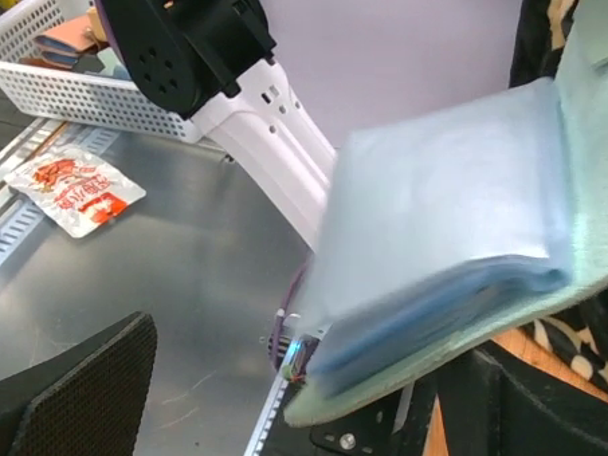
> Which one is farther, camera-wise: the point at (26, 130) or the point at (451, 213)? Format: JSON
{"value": "point at (26, 130)"}
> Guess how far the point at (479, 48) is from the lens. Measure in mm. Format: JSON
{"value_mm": 634}
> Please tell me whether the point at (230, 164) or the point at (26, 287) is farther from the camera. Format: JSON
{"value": "point at (230, 164)"}
